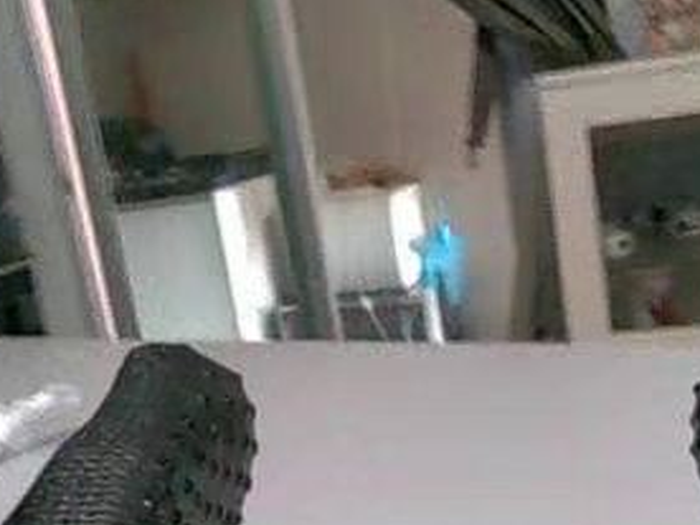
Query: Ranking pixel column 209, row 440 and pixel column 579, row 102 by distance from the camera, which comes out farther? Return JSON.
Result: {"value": "pixel column 579, row 102"}
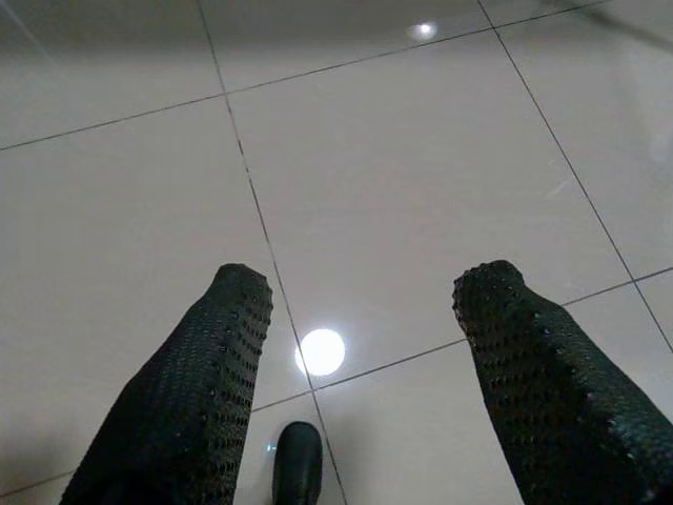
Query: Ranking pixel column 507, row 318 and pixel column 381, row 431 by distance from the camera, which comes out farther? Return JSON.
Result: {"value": "pixel column 381, row 431"}
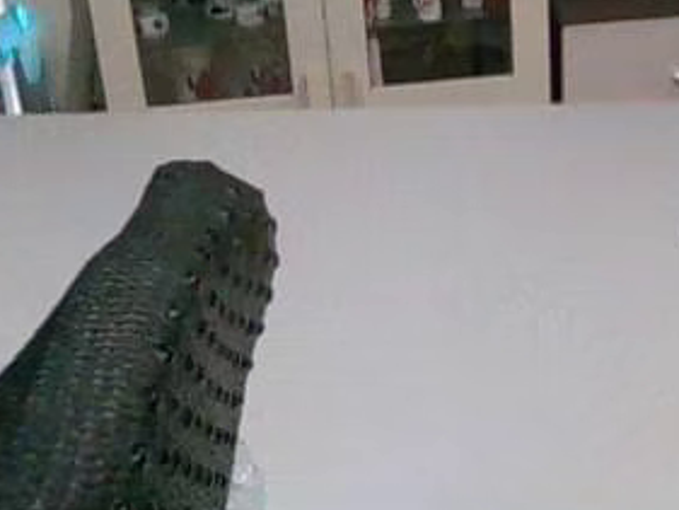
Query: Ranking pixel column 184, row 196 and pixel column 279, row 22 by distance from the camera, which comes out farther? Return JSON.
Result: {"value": "pixel column 279, row 22"}
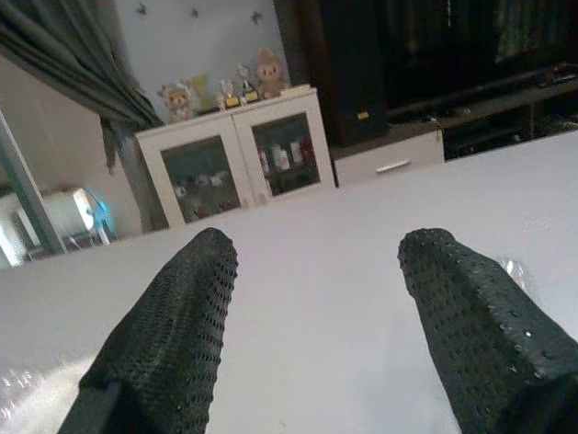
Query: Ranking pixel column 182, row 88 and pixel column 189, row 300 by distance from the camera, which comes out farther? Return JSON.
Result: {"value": "pixel column 182, row 88"}
